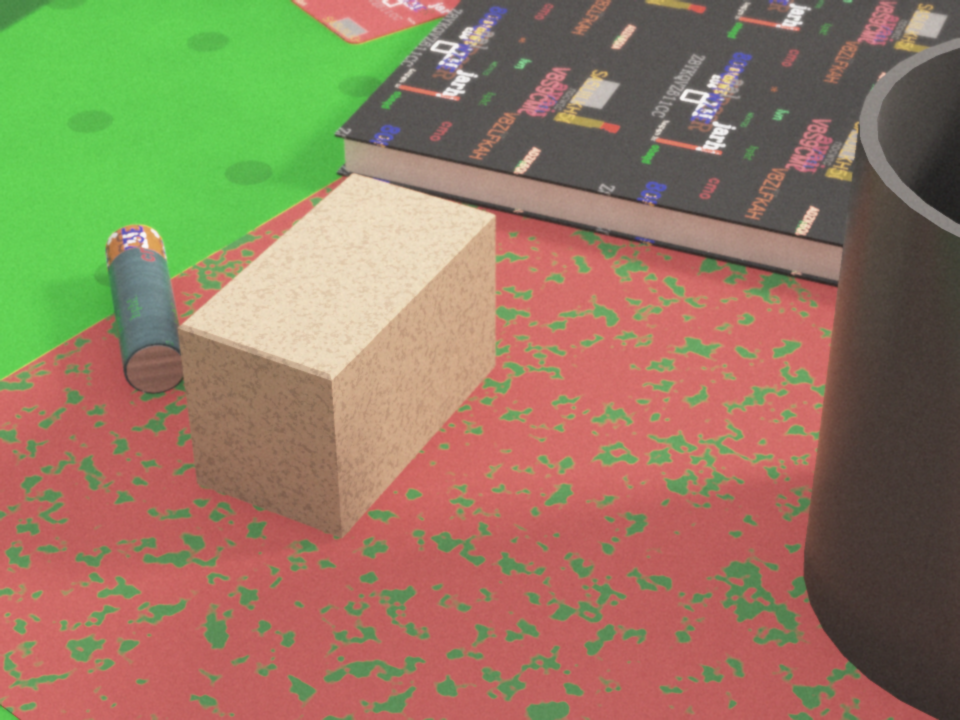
Tell me how far into the scene the battery located at (144,309) sits, measured from the camera. I need it in cm. 44.1 centimeters.
Please identify which of pixel (849,503) and pixel (833,268) is nearest the camera. Pixel (849,503).
Estimate the distance that separates the box located at (341,351) and the battery located at (144,309). I need it in cm. 7.8 centimeters.
Depth reading at the box located at (341,351) (cm)? 38.0 centimeters.
Tell me the distance from the camera to pixel (3,73). I need it in cm. 56.0 centimeters.
Is pixel (218,317) nearer to the point the photo was taken from than pixel (611,2)? Yes.
